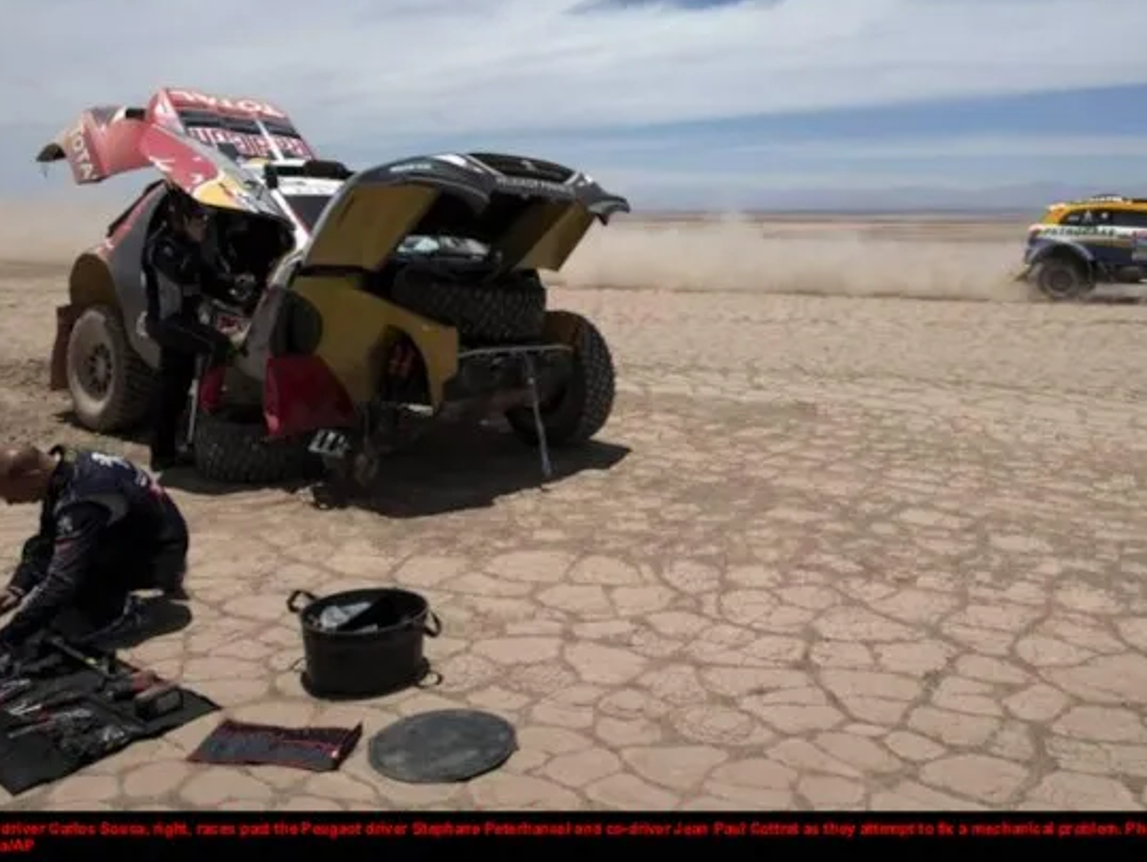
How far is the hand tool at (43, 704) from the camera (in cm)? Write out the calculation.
Edge pixels: (7, 712), (81, 695)
Real size across the view: about 27.8 cm
Size in the image = sqrt((81 - 7)^2 + (712 - 695)^2) = 76 px
Focal length: about 1070 px
Distance from the camera = focal length * real size / size in the image = 1070 * 27.8 / 76 = 391.4 cm
